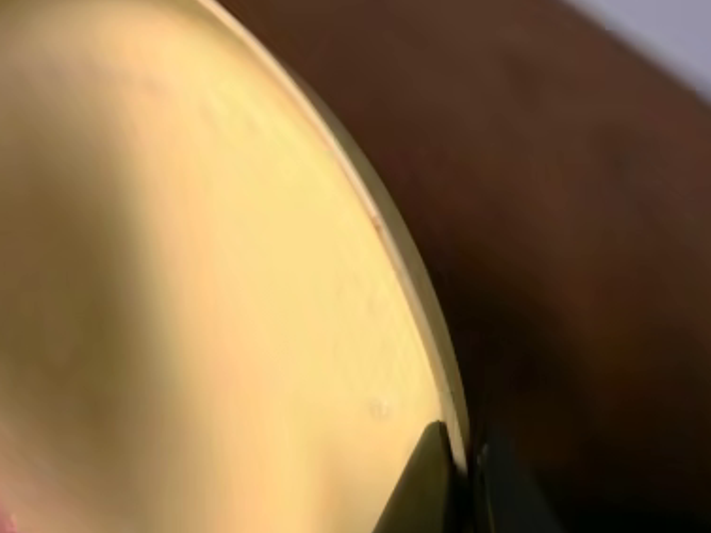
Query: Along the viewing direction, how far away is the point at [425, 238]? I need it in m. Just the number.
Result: 0.35
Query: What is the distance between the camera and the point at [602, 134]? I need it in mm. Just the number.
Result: 393
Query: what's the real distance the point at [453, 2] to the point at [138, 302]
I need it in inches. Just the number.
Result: 15
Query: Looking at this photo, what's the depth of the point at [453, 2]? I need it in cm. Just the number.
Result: 45
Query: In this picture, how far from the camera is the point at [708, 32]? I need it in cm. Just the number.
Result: 39
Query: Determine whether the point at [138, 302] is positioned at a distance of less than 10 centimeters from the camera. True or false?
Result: false
